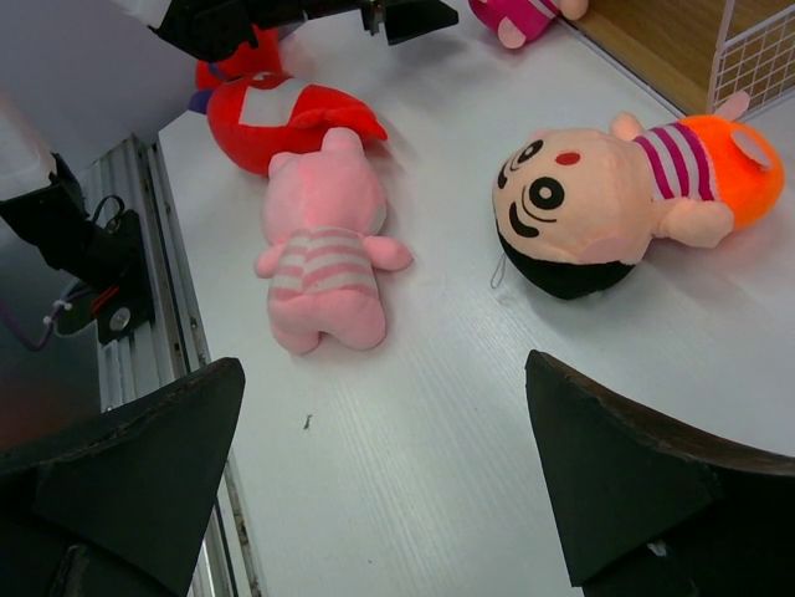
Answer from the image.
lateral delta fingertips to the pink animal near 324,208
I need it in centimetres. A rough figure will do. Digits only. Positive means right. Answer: -5
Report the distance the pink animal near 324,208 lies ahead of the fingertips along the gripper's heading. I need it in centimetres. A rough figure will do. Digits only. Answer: 23
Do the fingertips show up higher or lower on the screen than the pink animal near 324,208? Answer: lower
